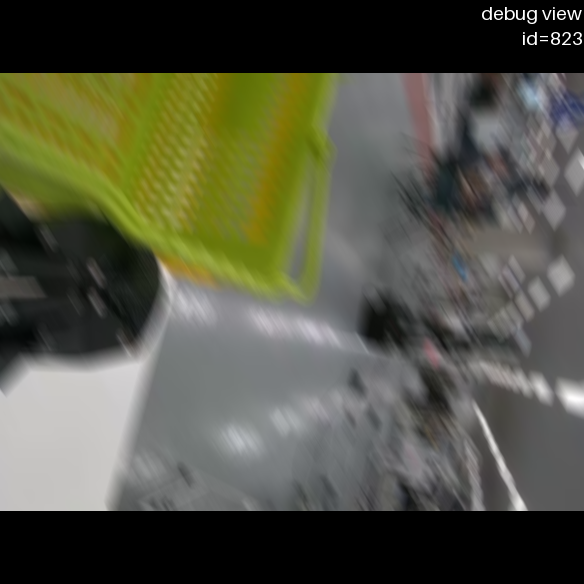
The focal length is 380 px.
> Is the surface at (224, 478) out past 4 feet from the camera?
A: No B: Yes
B
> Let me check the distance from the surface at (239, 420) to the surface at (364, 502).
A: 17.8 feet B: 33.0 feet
A
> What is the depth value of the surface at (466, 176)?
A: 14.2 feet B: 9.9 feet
A
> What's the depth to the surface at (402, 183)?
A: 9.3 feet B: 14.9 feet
B
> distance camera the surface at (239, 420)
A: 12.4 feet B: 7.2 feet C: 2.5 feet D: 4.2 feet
B
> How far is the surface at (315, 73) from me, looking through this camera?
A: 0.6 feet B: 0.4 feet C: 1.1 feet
C
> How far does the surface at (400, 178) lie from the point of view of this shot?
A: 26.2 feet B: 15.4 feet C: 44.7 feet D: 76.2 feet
B
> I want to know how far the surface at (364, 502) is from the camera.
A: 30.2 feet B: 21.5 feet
B
